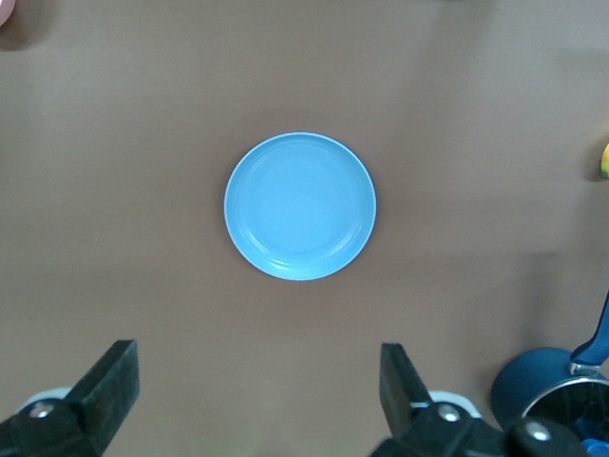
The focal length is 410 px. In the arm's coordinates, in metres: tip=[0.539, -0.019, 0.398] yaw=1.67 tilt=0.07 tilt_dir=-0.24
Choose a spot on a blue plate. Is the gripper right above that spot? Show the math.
Blue plate: at (300, 193)
Going straight down, the gripper lands at: (285, 193)
Gap right in the image ≈ 0.019 m
Gap up in the image ≈ 0.000 m
Image right, in the arm's axes = (cos(yaw), sin(yaw)) = (cos(1.67), sin(1.67)) = (-0.099, 0.995)
Image up, in the arm's axes = (-sin(yaw), cos(yaw)) = (-0.995, -0.099)
Move = gap right × image right + gap up × image up = 0.019 × (-0.099, 0.995) + 0.000 × (-0.995, -0.099) = (-0.002, 0.019) m
Target = tip + move = (0.539, -0.019) + (-0.002, 0.019) = (0.537, 0.000) m
Distance to move = √((-0.002)² + 0.019²) = 0.019 m
Lined up (within 0.02 m)? 0.019 < 0.02, so yes
